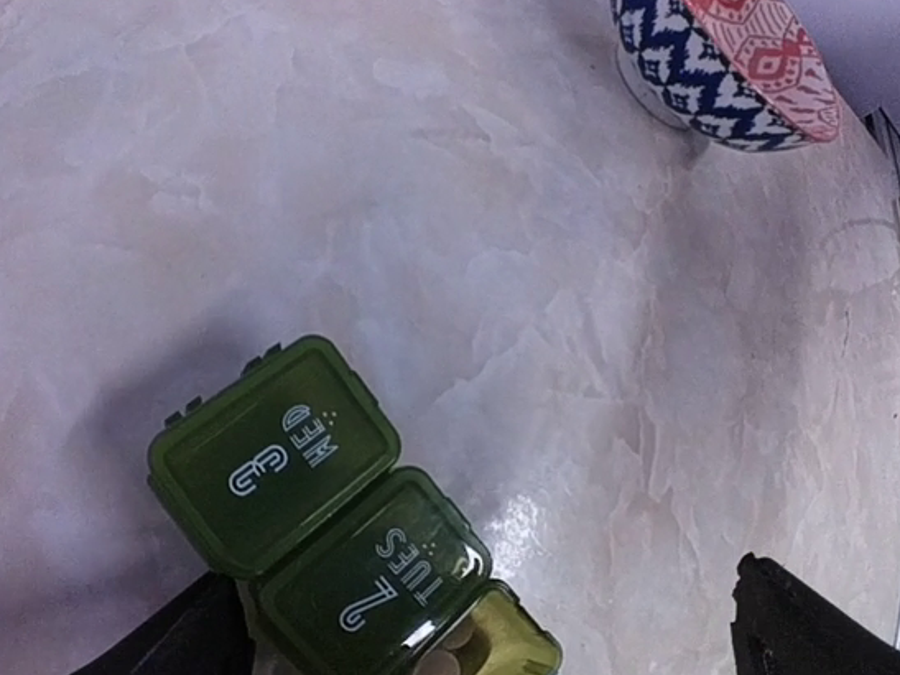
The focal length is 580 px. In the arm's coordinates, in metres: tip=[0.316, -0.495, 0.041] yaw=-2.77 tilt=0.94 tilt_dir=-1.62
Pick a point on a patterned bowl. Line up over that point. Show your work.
Patterned bowl: at (716, 55)
Where the gripper would land: (469, 599)
Error right in the picture ≈ 0.070 m
Error up in the picture ≈ 0.144 m
Picture right, in the arm's axes = (cos(yaw), sin(yaw)) = (cos(-2.77), sin(-2.77)) = (-0.932, -0.363)
Picture up, in the arm's axes = (-sin(yaw), cos(yaw)) = (0.363, -0.932)
Move = error right · picture right + error up · picture up = 0.070 · (-0.932, -0.363) + 0.144 · (0.363, -0.932) = (-0.013, -0.160) m
New position = tip + move = (0.316, -0.495) + (-0.013, -0.160) = (0.303, -0.655) m
Length of the move = √((-0.013)² + (-0.160)²) = 0.161 m
Lined up before the move (within 0.02 m)? 0.161 ≥ 0.02, so no
